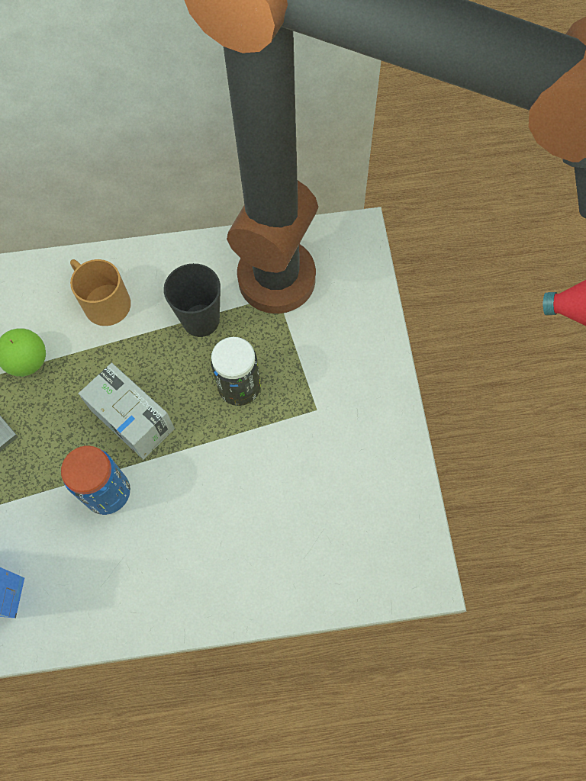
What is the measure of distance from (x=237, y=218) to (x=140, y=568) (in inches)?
21.32

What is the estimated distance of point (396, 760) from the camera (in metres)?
1.83

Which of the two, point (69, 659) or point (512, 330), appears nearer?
point (69, 659)

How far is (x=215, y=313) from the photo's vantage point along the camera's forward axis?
48.73 inches

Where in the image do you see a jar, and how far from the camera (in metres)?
(236, 371), 1.136 metres

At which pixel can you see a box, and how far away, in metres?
(127,410), 1.167 metres

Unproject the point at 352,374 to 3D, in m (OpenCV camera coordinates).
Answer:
(0.098, -0.026, 1.266)

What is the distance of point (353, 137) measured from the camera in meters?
1.44

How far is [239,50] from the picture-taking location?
795 mm

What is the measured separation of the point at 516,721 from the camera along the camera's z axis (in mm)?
1860

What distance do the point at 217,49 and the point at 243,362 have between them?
19.56 inches

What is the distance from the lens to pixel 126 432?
1154 millimetres

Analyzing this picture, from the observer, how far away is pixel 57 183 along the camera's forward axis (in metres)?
1.45

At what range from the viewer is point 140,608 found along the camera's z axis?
1.13 meters

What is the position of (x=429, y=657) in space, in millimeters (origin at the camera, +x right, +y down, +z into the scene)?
(340, 662, 1918)

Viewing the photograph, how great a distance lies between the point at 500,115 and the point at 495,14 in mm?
1915

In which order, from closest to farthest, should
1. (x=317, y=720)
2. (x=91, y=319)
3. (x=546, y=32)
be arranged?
1. (x=546, y=32)
2. (x=91, y=319)
3. (x=317, y=720)

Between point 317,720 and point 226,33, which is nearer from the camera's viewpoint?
point 226,33

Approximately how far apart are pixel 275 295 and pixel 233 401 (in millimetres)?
196
